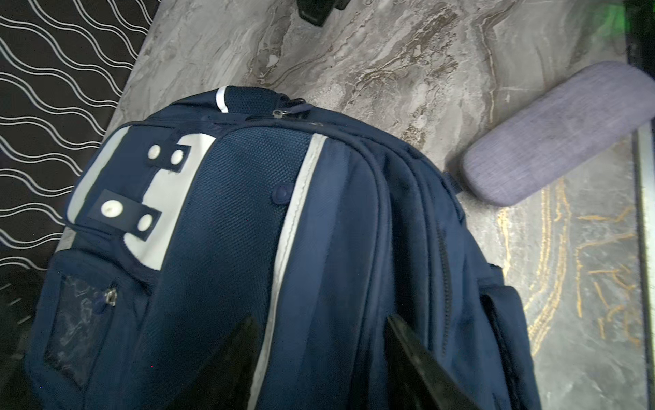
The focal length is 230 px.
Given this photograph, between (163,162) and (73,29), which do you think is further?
(73,29)

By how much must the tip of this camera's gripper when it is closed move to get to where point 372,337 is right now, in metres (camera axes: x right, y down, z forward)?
(0.023, 0.012, 0.015)

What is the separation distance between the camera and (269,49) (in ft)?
1.142

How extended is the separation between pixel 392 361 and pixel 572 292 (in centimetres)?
21.3

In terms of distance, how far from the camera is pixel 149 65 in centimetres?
42.4

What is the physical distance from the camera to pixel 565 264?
19.6cm

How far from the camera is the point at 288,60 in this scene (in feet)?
1.091

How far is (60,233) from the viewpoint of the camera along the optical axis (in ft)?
1.299

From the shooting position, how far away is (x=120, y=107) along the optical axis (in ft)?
1.367

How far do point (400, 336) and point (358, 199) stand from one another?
6.8cm

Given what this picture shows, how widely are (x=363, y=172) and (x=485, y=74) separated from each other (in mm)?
227

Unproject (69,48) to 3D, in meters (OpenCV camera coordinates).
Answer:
(-0.430, -0.235, 0.384)

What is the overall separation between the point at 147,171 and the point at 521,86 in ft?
1.248

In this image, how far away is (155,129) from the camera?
0.219m

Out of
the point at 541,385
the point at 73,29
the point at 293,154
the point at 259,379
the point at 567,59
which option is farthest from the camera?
the point at 73,29

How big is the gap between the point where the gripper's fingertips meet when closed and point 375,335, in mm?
31

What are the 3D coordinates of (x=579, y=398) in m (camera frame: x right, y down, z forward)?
(0.197, 0.145, 0.177)

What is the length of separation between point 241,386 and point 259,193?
91 millimetres

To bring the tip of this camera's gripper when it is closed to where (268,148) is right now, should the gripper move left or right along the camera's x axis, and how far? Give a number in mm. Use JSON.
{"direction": "left", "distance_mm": 36}

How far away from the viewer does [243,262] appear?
0.442 ft

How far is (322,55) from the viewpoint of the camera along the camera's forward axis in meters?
0.318

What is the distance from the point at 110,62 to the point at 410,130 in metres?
0.561

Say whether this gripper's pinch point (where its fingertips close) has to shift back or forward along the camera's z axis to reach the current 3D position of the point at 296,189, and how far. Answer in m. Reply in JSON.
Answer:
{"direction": "forward", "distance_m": 0.037}

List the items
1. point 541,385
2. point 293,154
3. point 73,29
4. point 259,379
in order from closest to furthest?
point 259,379 → point 293,154 → point 541,385 → point 73,29

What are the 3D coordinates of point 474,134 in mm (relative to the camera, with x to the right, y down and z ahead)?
(158, -63, 240)

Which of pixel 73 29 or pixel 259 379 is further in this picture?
pixel 73 29
